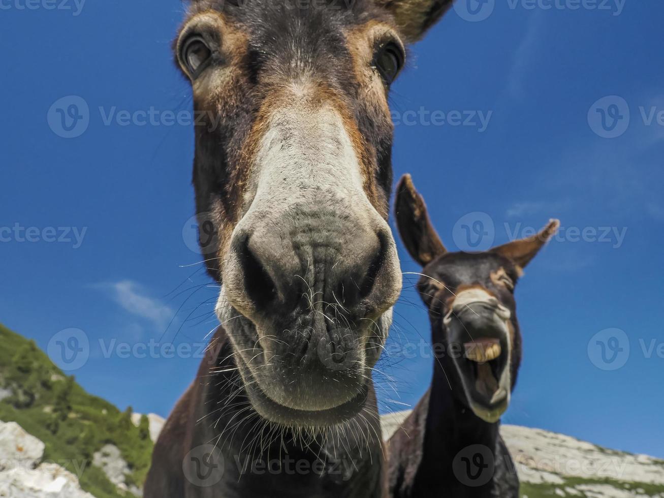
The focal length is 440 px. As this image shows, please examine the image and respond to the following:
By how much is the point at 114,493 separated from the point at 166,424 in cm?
1556

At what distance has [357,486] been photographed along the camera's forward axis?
2.71 meters

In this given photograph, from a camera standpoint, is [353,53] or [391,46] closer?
[353,53]

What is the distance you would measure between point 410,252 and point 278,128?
13.5 feet

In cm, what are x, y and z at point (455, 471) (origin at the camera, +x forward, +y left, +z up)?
(443, -125, -225)

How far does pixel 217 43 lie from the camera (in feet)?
9.03

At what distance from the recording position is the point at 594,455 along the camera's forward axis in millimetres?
21531

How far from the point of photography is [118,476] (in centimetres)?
1772

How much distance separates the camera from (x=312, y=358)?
5.17ft

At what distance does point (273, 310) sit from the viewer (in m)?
1.67

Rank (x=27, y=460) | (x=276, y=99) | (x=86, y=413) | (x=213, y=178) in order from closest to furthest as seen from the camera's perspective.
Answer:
(x=276, y=99)
(x=213, y=178)
(x=27, y=460)
(x=86, y=413)

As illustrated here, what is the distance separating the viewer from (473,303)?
4.28 meters

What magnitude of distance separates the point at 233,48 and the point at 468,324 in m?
3.18

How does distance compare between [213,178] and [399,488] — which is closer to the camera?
[213,178]

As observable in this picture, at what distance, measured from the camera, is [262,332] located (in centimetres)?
170

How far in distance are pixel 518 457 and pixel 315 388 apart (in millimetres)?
15760

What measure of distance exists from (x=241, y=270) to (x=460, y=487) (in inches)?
149

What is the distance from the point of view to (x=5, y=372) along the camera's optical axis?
22.3 m

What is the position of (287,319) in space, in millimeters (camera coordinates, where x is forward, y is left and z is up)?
(1604, 162, -259)

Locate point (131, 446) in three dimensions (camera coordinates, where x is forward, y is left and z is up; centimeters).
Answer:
(1833, 838, -824)

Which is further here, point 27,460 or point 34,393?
point 34,393

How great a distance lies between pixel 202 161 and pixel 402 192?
10.4ft

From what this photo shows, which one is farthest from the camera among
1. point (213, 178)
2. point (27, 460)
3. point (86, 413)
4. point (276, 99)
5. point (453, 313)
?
point (86, 413)
